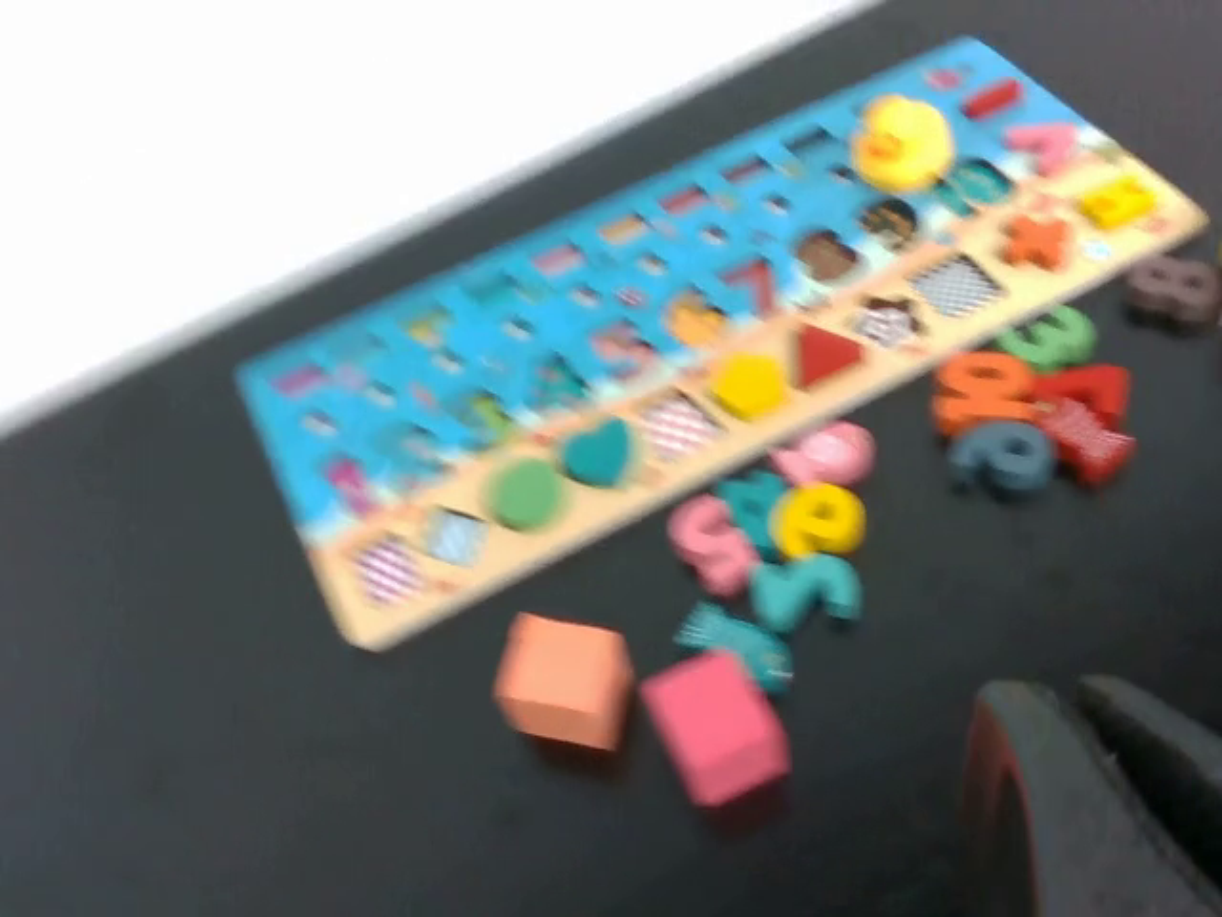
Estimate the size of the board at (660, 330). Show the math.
Real size ≈ 45.4 cm
Endpoints: (293, 517), (1080, 117)
Size in pixels = √((1080 - 293)² + (517 - 117)²) = 883 px
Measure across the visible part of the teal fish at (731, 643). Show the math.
Real size ≈ 4.9 cm
Endpoints: (686, 619), (791, 674)
Size in pixels = √((791 - 686)² + (674 - 619)²) = 119 px
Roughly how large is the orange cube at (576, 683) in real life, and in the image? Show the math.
Real size ≈ 5.3 cm
Endpoints: (500, 668), (629, 694)
Size in pixels = √((629 - 500)² + (694 - 668)²) = 132 px
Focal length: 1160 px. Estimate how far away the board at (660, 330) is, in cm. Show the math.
Distance = focal length × real size / size in pixels = 1160 × 45.4 / 883 = 59.6 cm
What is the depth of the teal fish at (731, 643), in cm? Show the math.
Distance = focal length × real size / size in pixels = 1160 × 4.9 / 119 = 47.8 cm
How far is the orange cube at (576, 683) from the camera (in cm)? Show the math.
Distance = focal length × real size / size in pixels = 1160 × 5.3 / 132 = 46.6 cm
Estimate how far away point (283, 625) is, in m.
0.505
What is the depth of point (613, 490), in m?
0.515
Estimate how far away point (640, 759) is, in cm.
44.5
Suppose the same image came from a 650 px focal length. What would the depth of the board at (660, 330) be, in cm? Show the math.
Distance = focal length × real size / size in pixels = 650 × 45.4 / 883 = 33.4 cm
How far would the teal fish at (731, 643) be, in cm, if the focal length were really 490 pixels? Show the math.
Distance = focal length × real size / size in pixels = 490 × 4.9 / 119 = 20.2 cm
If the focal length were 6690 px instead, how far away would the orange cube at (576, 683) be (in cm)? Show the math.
Distance = focal length × real size / size in pixels = 6690 × 5.3 / 132 = 268.6 cm
